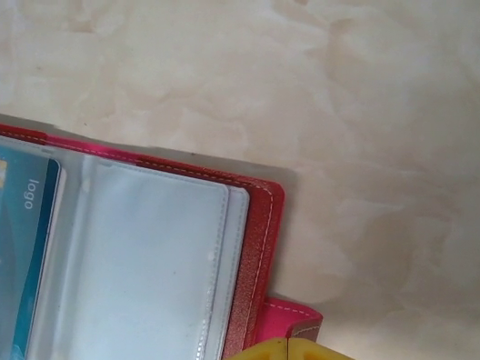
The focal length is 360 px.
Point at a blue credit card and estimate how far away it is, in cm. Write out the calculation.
Position in the image: (26, 176)
Opposite edges: (28, 153), (28, 344)
Size in the image = 344 - 153 = 191 px
Real size ≈ 7.5 cm
Distance = focal length · real size / size in the image = 360 · 7.5 / 191 = 14.1 cm
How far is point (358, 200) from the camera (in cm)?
12.6
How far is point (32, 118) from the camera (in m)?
0.148
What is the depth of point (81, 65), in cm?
14.3
